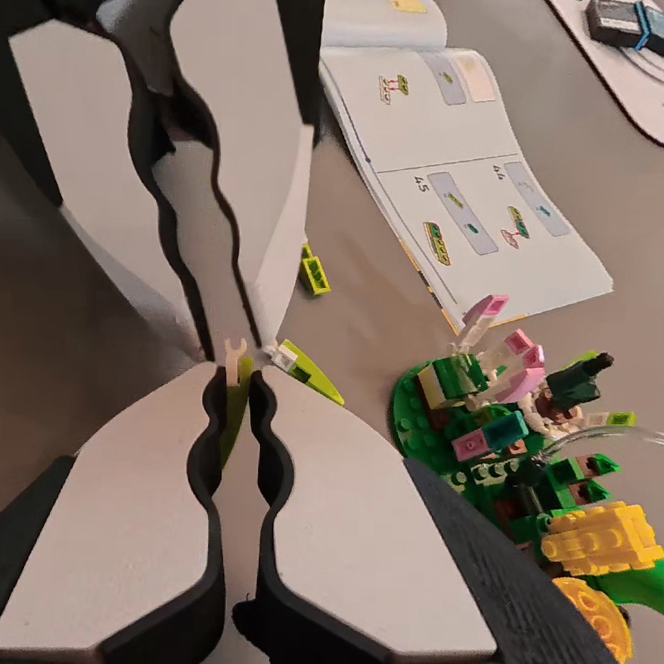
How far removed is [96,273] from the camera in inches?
7.48

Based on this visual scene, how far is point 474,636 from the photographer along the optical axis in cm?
6.5

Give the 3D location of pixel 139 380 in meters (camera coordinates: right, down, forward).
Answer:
(-0.069, 0.018, 0.174)

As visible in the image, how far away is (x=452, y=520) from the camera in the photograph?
8.3 centimetres

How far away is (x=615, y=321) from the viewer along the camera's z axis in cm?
31.6

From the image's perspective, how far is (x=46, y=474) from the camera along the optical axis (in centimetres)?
8.1

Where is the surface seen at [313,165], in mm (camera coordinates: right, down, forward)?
(-13, -81, 278)

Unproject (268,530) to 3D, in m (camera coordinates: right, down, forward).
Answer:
(-0.010, 0.031, 0.076)

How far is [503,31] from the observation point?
1.497 feet

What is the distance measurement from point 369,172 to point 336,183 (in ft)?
0.073

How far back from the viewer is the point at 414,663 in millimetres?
61

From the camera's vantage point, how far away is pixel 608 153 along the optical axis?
16.58 inches

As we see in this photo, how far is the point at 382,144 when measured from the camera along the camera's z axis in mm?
304
